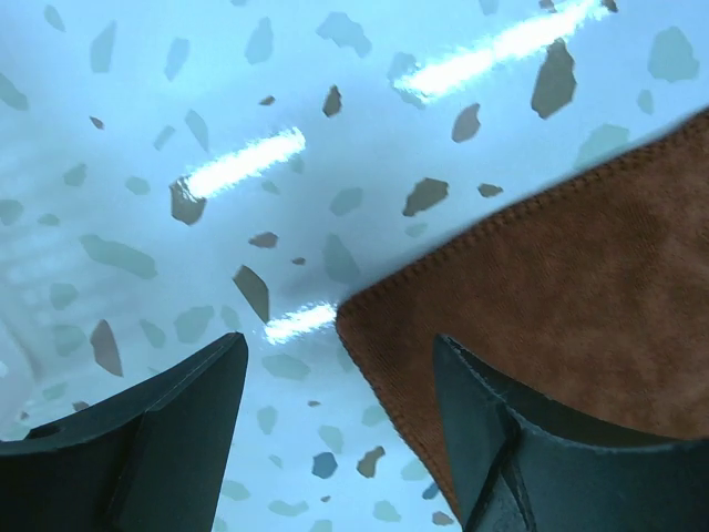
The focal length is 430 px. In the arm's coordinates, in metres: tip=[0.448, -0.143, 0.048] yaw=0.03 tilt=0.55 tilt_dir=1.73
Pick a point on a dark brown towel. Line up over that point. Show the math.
Dark brown towel: pixel (577, 288)
Where the gripper would land: (346, 307)
Gap right in the image ≈ 0.091 m
Gap up in the image ≈ 0.011 m
Image right, in the arm's axes = (cos(yaw), sin(yaw)) = (cos(0.03), sin(0.03)) = (1.000, 0.030)
Image up, in the arm's axes = (-sin(yaw), cos(yaw)) = (-0.030, 1.000)
Move = gap right × image right + gap up × image up = 0.091 × (1.000, 0.030) + 0.011 × (-0.030, 1.000) = (0.091, 0.014) m
Goal = tip + move = (0.448, -0.143) + (0.091, 0.014) = (0.539, -0.129) m
Length of the move = √(0.091² + 0.014²) = 0.092 m
Lined up to begin with (within 0.02 m)? 0.092 ≥ 0.02, so no
